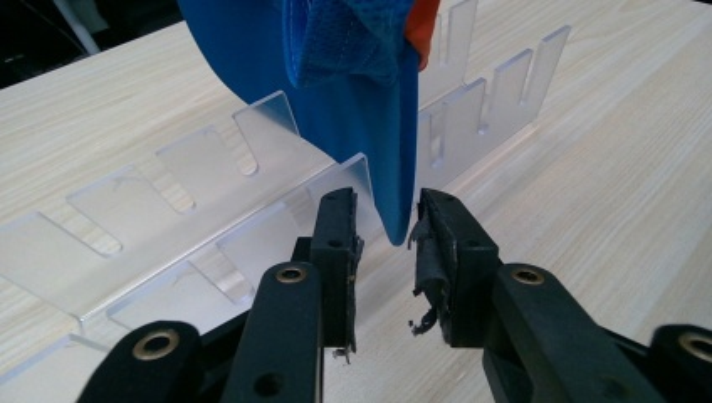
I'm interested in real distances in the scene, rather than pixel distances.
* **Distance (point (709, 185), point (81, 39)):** 1.648m
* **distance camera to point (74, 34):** 1.269m
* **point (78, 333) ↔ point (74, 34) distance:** 1.525m
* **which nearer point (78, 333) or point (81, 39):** point (78, 333)
